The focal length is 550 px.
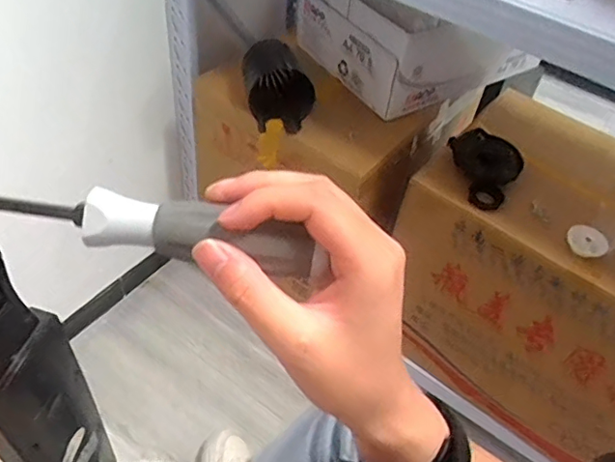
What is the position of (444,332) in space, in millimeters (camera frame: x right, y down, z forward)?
(273, 203, 1105)

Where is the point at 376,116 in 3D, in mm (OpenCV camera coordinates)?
(137, -229, 1109)

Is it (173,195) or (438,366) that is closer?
(438,366)

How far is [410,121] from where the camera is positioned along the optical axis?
1.095 m

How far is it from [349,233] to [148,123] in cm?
115.6

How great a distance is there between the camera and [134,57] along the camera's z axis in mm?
1206

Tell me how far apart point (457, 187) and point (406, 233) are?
0.167m

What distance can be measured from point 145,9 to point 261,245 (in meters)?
1.039

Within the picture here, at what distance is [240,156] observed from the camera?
1.118 meters

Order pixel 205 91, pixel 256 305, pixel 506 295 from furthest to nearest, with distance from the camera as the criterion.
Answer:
pixel 205 91, pixel 506 295, pixel 256 305

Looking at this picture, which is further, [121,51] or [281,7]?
[281,7]

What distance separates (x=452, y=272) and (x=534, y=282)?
15.8 cm

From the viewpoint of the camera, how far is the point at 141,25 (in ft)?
3.786

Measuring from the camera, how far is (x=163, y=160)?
1.346 meters

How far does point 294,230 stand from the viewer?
24.7cm

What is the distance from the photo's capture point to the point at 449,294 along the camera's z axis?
3.418 feet

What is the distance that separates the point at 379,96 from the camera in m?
1.066

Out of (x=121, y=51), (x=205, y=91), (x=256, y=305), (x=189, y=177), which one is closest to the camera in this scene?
(x=256, y=305)

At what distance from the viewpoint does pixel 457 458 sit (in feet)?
1.006

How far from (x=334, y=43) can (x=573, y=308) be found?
0.674 metres

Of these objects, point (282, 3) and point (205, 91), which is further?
point (282, 3)

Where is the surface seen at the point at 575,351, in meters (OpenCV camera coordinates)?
(0.437, 0.195, 0.902)

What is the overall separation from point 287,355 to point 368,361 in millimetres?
38
